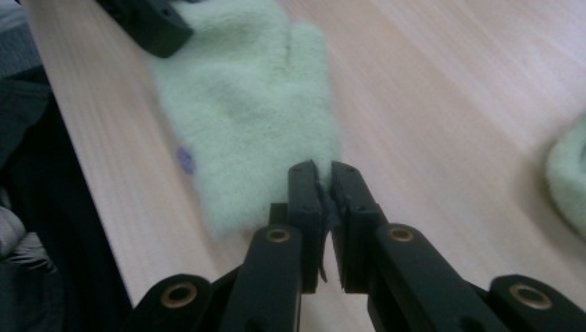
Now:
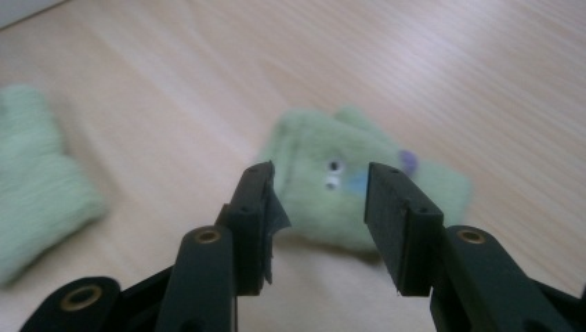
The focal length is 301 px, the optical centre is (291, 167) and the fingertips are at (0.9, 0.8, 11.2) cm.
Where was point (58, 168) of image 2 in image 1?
[324, 125]
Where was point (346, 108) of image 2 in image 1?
out of view
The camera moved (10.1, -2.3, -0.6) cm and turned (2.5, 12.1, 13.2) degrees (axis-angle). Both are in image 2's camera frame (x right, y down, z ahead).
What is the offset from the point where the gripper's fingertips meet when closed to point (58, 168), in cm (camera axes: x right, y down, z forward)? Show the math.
Match in image 1: (324, 125)
Lens distortion: small
Corrected for the turn = (324, 125) rotated by (-2.5, -12.1, -13.2) degrees = (252, 139)
Shift in x = 252 - 58 = 194 px
Pixels from centre = 252 - 291 = -39 px
Depth = (focal length * move right - pixels from centre * move ahead) / shift = (301 * 10.1 - (-39) * (-0.6)) / 194 = (3040.1 - 23.4) / 194 = 3016.7 / 194 = 15.5 cm
Right of the camera = (x - centre x) * depth / focal length = (58 - 291) * 15.5 / 301 = -12.0 cm
Down from the camera = (y - centre y) * depth / focal length = (168 - 167) * 15.5 / 301 = 0.1 cm
Offset = (right, down, depth) - fingertips = (-12.0, 0.1, 15.5) - (0.9, 0.8, 11.2) = (-12.9, -0.7, 4.3) cm
Would closing now pinch that exact spot? no
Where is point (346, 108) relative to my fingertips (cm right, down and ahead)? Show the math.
Match in image 1: out of view, so can't triangulate
Depth by eye: about 19.2 cm
Right of the camera = (x - centre x) * depth / focal length = (346 - 291) * 19.2 / 301 = 3.5 cm
Down from the camera = (y - centre y) * depth / focal length = (108 - 167) * 19.2 / 301 = -3.8 cm
Offset = (right, down, depth) - fingertips = (3.5, -3.8, 19.2) - (0.9, 0.8, 11.2) = (2.6, -4.6, 8.0) cm
Would closing now pinch that exact spot? no
